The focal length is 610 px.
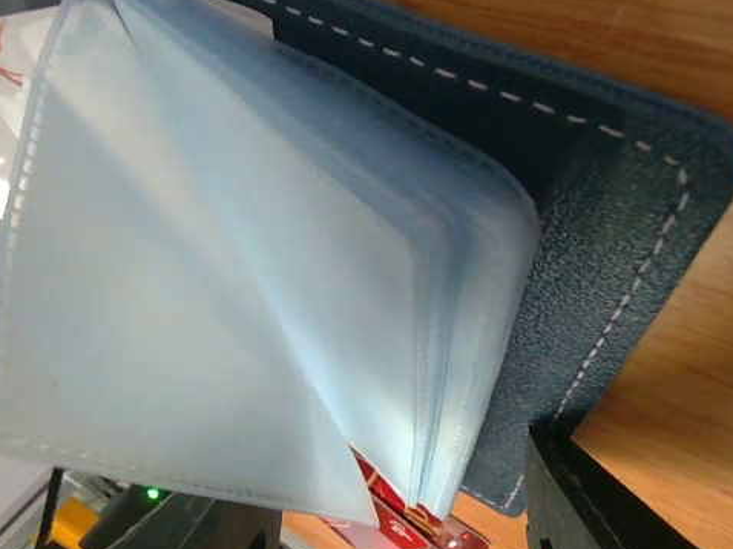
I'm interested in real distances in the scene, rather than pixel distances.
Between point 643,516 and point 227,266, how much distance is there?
0.062 meters

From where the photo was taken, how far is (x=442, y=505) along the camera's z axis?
11.1cm

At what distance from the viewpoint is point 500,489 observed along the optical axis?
115 mm

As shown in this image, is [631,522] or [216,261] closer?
[631,522]

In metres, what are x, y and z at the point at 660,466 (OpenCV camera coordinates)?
(0.043, 0.028, 0.086)

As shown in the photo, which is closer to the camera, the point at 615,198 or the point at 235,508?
the point at 615,198

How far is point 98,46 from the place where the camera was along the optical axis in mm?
77

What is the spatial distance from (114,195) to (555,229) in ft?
0.201

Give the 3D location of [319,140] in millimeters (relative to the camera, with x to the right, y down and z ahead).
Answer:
(-5, -14, 63)

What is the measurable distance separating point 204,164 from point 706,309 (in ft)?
0.203

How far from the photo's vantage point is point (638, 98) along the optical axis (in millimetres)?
49

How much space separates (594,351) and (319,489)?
55mm

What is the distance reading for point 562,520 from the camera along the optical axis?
0.079 meters

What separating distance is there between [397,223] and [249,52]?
25 mm

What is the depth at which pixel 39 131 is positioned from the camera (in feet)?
0.269

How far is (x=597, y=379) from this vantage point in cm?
7.8

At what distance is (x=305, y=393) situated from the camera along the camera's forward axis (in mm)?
99

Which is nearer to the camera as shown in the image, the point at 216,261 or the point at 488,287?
the point at 488,287

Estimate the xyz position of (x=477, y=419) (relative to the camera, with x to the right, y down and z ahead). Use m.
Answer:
(0.016, 0.020, 0.085)

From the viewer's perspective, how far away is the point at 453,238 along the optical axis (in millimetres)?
61
